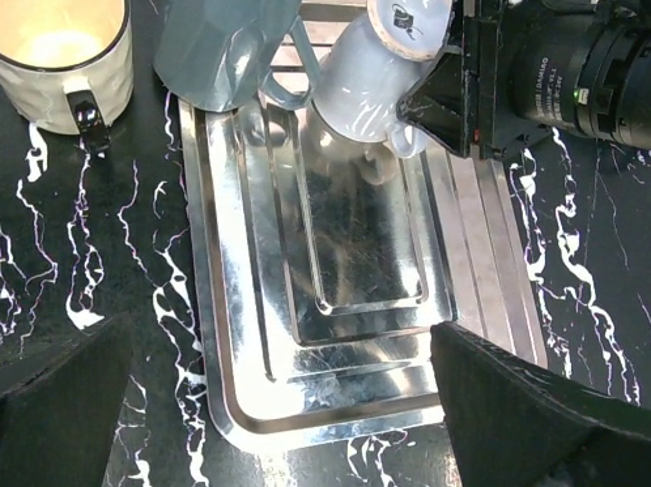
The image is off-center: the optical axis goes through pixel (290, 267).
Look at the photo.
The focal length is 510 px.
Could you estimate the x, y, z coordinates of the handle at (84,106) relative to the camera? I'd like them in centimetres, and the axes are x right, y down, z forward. (-11.5, -9.0, 28.3)
